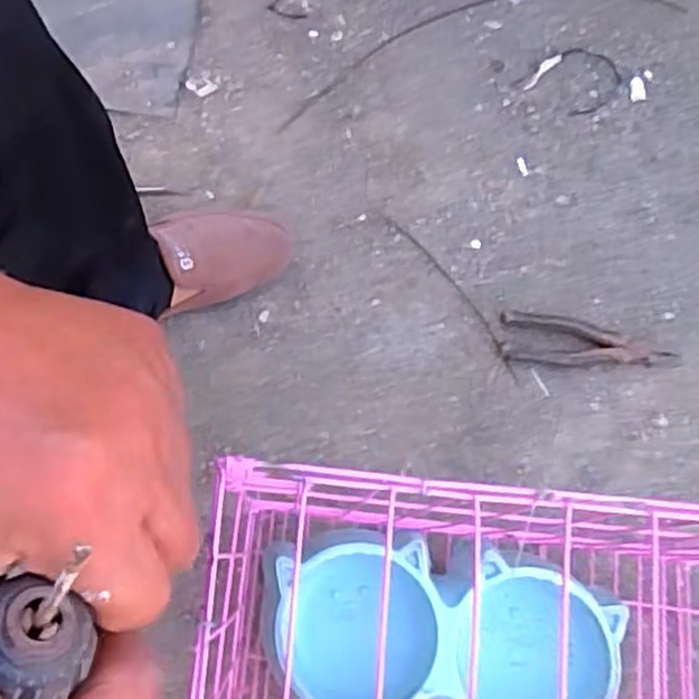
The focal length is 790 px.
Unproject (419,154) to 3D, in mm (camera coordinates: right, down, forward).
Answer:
(72, -206, 830)

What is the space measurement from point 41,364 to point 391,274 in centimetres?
59.8

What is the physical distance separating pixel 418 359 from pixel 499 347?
3.00 inches

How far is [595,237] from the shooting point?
808 millimetres

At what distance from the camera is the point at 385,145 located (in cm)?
83.5

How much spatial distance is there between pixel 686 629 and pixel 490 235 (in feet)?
1.273

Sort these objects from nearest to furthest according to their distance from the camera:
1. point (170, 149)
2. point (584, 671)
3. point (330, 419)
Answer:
1. point (584, 671)
2. point (330, 419)
3. point (170, 149)

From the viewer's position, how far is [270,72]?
0.864 m

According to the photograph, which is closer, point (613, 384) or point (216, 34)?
point (613, 384)

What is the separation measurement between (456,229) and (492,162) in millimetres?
86

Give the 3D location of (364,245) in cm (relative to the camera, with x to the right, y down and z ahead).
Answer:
(1.3, -10.7, 80.5)

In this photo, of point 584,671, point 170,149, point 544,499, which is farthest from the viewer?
point 170,149

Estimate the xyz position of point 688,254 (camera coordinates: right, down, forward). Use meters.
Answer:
(0.329, -0.095, 0.807)

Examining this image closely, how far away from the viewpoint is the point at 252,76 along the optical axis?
865mm

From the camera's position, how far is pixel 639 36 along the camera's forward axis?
86.5cm

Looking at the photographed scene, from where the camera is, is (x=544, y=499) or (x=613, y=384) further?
(x=613, y=384)

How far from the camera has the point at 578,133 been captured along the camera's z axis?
0.838 meters

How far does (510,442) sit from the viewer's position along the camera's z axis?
2.451ft

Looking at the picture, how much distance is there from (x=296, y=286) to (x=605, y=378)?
30.6 cm

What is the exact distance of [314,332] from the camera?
2.553ft

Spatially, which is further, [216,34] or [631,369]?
[216,34]

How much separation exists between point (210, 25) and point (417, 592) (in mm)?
653

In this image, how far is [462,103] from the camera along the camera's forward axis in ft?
2.778
